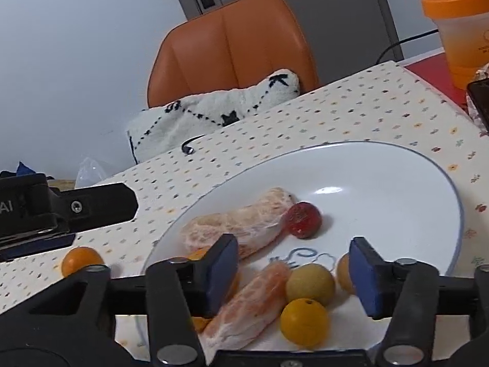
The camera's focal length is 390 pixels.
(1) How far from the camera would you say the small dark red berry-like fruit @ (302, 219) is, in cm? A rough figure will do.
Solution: 27 cm
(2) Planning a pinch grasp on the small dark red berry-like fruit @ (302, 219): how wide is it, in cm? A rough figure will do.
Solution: 3 cm
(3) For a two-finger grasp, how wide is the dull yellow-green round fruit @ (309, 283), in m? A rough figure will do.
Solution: 0.03 m
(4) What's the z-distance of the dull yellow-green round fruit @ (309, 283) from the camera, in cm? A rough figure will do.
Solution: 20 cm
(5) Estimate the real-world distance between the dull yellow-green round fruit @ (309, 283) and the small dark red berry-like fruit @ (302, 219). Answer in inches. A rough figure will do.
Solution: 3 in
